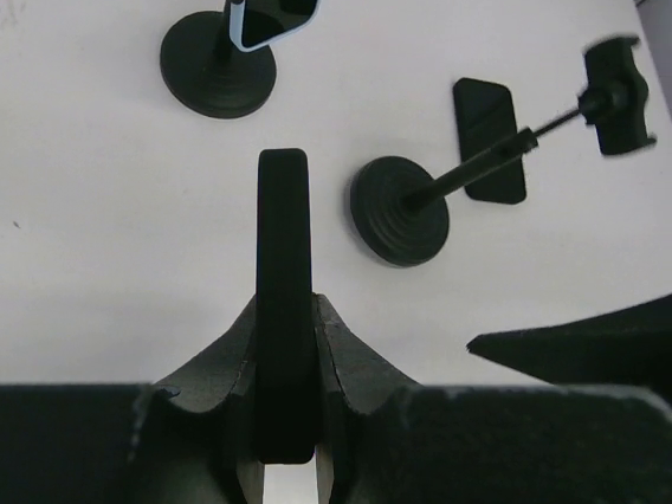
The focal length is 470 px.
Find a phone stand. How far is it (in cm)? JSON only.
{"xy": [400, 210], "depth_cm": 45.1}
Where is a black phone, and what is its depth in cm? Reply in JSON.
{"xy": [484, 105], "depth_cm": 53.6}
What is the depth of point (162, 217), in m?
0.400
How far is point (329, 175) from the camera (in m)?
0.460
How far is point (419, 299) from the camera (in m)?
0.453
